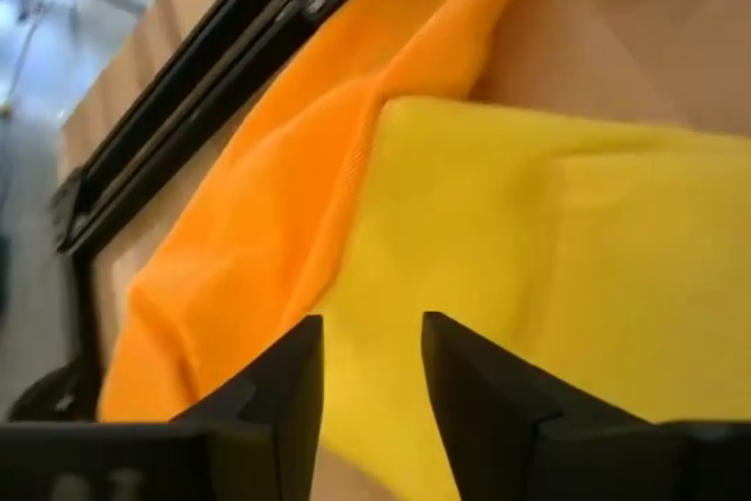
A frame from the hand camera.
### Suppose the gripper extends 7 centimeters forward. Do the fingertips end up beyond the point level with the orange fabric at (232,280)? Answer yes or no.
No

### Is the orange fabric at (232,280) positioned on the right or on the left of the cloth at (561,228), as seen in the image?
left

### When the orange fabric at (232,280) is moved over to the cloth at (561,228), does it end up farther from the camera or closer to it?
closer

